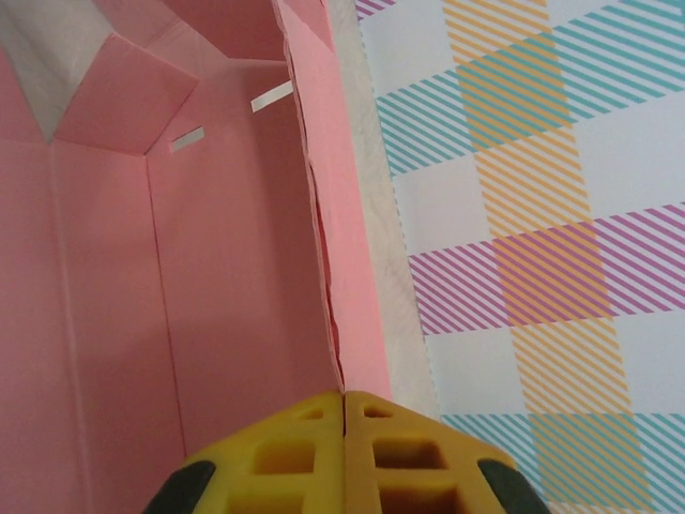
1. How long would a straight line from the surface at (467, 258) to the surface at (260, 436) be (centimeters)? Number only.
37.9
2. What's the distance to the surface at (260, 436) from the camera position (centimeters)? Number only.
7.2
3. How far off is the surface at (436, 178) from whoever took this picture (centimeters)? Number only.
42.9
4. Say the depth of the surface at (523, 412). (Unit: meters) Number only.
0.409
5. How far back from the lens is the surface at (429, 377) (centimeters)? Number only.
41.3
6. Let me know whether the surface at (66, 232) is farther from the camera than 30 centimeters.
no
